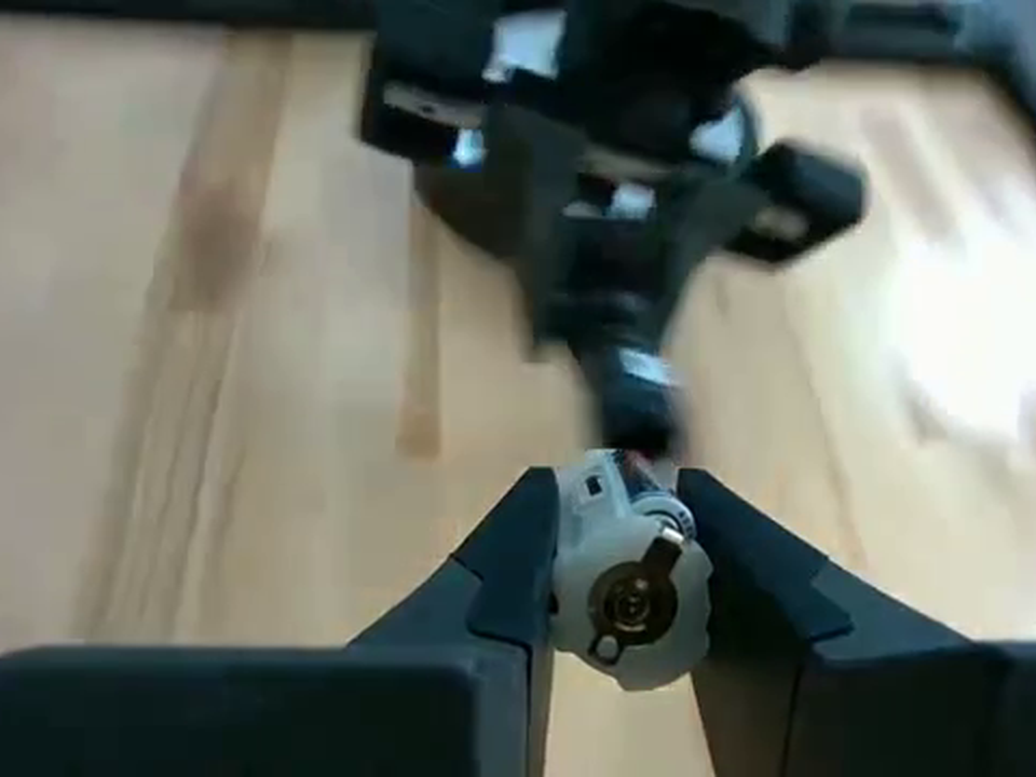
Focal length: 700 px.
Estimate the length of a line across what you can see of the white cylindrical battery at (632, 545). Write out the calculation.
True span: about 3.2 cm
Edge pixels: (629, 689), (635, 456)
Span in the image = sqrt((635 - 629)^2 + (689 - 456)^2) = 233 px
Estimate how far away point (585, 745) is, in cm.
25.3
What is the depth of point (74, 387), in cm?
30.4
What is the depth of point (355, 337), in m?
0.336
